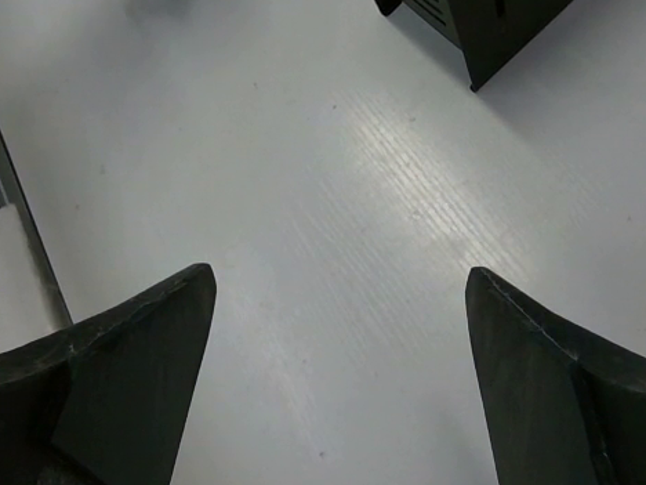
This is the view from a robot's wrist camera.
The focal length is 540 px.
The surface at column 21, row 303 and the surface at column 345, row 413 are 12 inches apart.
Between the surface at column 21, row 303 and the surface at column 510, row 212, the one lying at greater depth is the surface at column 21, row 303.
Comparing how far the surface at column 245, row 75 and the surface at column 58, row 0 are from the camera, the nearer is the surface at column 245, row 75.
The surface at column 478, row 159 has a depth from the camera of 14 inches.
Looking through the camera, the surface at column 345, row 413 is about 14 inches away.
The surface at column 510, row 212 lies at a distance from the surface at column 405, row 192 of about 3 inches.
